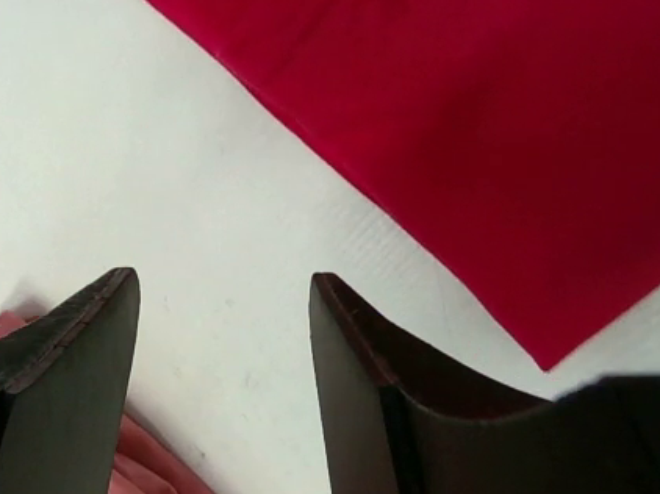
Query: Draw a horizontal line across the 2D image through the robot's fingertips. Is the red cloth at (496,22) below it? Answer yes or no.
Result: No
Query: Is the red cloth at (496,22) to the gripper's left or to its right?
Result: Right
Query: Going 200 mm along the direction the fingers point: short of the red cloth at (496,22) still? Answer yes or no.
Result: No
